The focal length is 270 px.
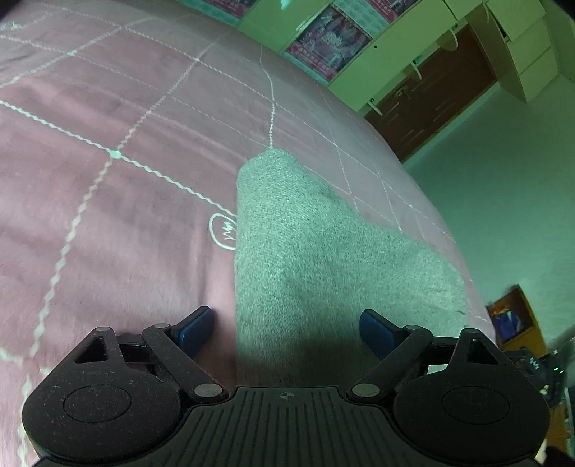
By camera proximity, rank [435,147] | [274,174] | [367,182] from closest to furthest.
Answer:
[274,174] → [367,182] → [435,147]

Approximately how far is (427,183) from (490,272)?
1219mm

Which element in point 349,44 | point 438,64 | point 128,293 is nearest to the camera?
point 128,293

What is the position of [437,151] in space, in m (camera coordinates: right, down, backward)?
(1.698, -1.123, -2.570)

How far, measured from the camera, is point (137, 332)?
4.32 inches

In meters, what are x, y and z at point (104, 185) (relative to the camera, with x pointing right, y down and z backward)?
(-0.116, -0.041, -0.139)

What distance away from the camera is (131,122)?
18.6 centimetres

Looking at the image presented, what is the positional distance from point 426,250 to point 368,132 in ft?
3.056

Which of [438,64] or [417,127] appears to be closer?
[438,64]

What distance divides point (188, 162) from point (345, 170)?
1.062ft

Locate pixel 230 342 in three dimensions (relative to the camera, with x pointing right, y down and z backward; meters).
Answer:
(-0.031, 0.051, -0.140)

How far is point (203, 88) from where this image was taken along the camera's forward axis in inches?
11.88

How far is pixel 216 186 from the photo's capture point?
0.213m

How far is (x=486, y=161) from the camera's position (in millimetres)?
2066

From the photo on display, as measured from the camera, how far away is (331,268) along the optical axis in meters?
0.171

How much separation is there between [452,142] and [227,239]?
3158 mm

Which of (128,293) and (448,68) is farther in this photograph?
(448,68)

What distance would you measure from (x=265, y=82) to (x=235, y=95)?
0.172 meters

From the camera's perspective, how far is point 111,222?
0.131 meters

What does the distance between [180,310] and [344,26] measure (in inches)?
75.66

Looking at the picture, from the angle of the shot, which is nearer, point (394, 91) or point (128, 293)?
point (128, 293)

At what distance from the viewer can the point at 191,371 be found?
2.74 inches

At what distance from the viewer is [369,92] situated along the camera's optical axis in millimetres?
1689
